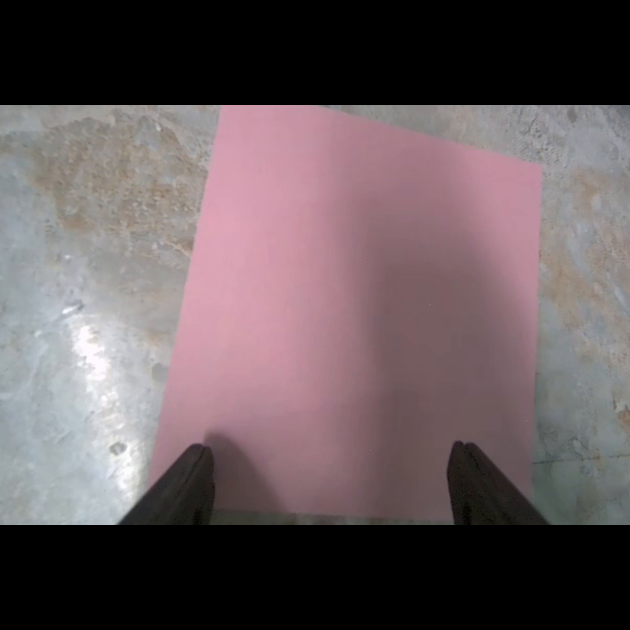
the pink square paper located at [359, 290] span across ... 12.2 cm
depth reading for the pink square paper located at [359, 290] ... 11.7 cm
